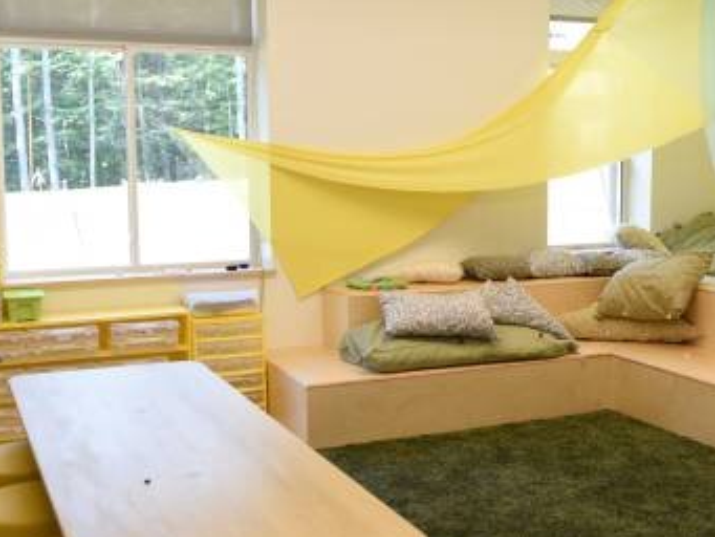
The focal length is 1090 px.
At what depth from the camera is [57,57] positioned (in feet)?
18.8

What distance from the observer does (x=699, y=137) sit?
691 centimetres

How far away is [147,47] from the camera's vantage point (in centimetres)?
581

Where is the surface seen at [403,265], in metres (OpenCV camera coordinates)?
(0.27, -0.02, 6.23)

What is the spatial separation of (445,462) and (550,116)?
79.6 inches

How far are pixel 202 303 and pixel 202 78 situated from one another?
1.26m

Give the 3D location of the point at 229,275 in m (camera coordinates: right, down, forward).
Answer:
(-0.67, 0.04, 5.95)

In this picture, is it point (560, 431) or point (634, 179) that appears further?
point (634, 179)

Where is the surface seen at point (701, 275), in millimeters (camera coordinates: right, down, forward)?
(1861, 39, 5768)

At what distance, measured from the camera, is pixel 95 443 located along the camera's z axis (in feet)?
10.4

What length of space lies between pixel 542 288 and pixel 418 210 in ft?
2.71

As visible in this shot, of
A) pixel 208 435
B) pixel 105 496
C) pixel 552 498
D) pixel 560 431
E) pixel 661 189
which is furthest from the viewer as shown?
pixel 661 189

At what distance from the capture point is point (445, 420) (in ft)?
17.6

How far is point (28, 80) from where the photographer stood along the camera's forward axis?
5.69m

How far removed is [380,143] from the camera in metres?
6.17

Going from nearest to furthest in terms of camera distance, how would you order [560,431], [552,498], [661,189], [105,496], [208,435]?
[105,496], [208,435], [552,498], [560,431], [661,189]

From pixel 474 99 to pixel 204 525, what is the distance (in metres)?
4.33

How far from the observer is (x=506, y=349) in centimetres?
546

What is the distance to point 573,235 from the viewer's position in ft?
23.0

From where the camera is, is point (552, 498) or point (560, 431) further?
point (560, 431)

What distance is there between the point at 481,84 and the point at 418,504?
292 cm

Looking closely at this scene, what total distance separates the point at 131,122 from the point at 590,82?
7.90 ft
